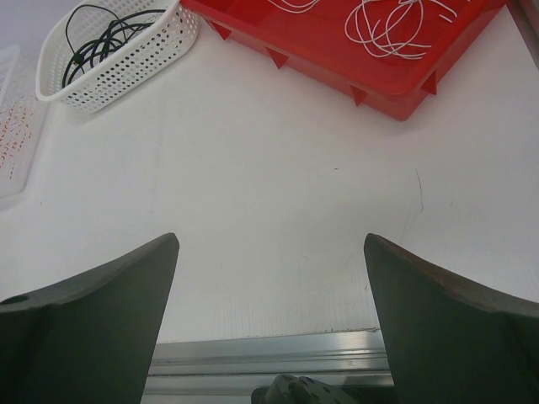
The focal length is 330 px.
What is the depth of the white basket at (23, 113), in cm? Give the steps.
Actual span: about 27.8 cm
Edge pixels: (23, 60), (23, 188)
Span in pixels = 188 - 60 = 128 px
Distance = focal length * actual span / span in pixels = 330 * 27.8 / 128 = 71.7 cm
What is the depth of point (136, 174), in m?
0.548
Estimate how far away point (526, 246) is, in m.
0.291
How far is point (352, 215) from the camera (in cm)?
36.7
